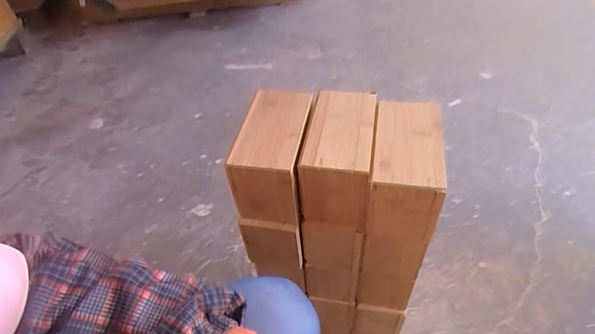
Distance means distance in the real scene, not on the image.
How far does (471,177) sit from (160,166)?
893 mm

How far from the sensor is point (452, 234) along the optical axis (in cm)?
94.0

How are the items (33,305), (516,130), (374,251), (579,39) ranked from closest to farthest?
1. (33,305)
2. (374,251)
3. (516,130)
4. (579,39)

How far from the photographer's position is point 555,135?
1.16 meters

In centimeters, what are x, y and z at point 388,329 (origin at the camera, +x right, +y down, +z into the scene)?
(15.7, 28.3, 66.7)

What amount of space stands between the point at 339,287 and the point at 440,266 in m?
0.38

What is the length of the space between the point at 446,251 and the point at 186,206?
67.4cm

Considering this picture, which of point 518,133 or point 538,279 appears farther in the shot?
point 518,133

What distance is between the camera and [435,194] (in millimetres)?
402

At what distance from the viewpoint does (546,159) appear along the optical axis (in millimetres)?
1096

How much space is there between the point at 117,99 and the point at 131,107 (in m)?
0.07

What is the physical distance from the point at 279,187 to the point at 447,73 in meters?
1.17

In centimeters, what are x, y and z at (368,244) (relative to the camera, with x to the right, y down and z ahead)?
(9.3, 10.2, 50.4)

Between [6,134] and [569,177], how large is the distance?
1.73m

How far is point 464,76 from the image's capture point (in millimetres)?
1389

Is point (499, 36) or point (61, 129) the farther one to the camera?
point (499, 36)

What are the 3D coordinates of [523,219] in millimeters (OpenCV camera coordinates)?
(563, 131, 955)

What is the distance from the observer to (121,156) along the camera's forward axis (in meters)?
1.17

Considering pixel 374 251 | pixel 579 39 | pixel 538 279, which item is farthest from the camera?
pixel 579 39

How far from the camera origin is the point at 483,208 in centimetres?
98.8

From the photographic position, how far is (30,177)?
46.06 inches

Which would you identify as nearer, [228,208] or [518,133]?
[228,208]

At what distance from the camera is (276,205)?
0.48 m
